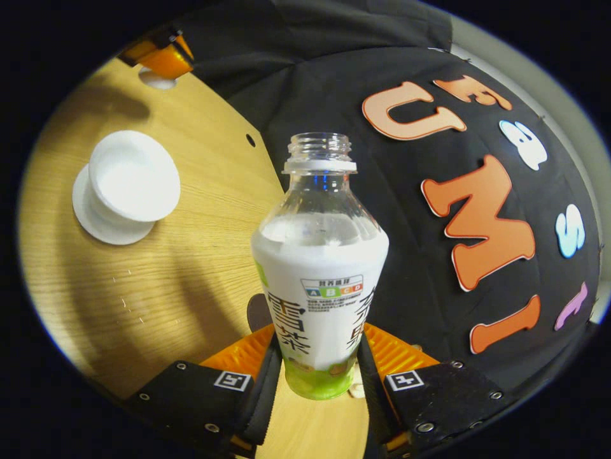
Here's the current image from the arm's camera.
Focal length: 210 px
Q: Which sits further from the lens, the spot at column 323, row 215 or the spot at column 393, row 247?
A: the spot at column 393, row 247
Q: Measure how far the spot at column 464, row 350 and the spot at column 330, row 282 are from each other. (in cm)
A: around 60.4cm
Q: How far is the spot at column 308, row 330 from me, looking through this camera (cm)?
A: around 7.7cm
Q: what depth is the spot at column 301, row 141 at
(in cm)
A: around 7.5cm
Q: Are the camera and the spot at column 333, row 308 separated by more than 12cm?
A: no
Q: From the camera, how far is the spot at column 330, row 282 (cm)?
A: around 6.6cm
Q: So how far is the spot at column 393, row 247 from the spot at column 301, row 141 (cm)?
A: around 43.8cm
